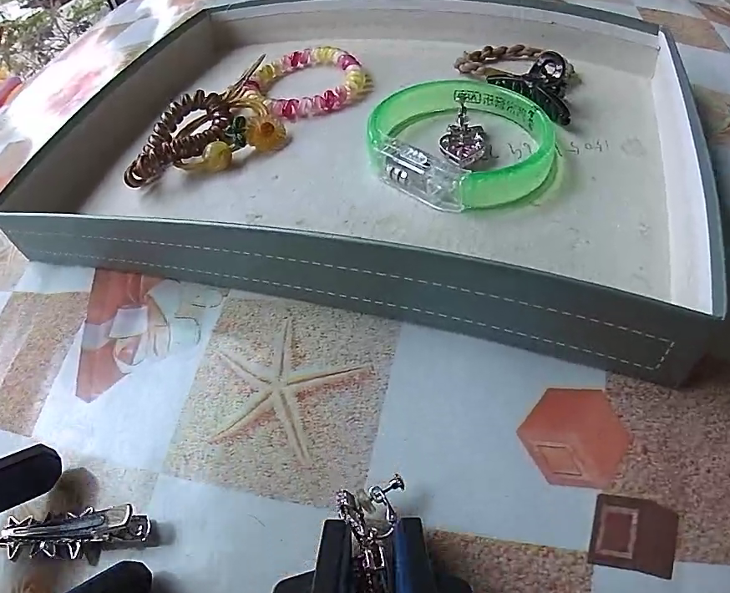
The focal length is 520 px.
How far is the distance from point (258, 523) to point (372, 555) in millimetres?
35

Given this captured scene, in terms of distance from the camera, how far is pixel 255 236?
0.483 ft

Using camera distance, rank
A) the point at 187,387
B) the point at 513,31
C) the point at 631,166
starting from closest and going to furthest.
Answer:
the point at 187,387 < the point at 631,166 < the point at 513,31

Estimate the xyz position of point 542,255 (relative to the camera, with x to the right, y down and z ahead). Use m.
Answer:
(0.059, -0.016, 0.167)

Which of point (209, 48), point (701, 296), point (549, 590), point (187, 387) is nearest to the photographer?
point (549, 590)

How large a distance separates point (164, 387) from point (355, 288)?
71mm

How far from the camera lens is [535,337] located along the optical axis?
0.140 m

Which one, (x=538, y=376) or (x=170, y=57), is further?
(x=170, y=57)

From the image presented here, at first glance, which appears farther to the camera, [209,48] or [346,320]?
[209,48]

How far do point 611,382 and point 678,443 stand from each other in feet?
0.090

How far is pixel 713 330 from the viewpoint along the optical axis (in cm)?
10.8

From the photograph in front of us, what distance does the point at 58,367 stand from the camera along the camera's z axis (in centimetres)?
17.4

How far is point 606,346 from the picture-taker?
13.0cm

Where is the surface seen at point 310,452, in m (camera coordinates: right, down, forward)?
(-0.016, 0.043, 0.139)

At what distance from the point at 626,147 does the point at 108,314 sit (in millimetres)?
226

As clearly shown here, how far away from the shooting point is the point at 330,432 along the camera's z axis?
14.2cm

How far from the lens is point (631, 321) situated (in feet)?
0.389

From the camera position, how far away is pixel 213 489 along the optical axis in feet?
0.445

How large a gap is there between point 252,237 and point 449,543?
3.96 inches

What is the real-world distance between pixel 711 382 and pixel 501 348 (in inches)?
2.74

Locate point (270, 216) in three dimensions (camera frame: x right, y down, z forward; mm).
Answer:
(-36, -32, 197)

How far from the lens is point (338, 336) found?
162 millimetres

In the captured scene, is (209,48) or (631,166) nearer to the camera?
(631,166)
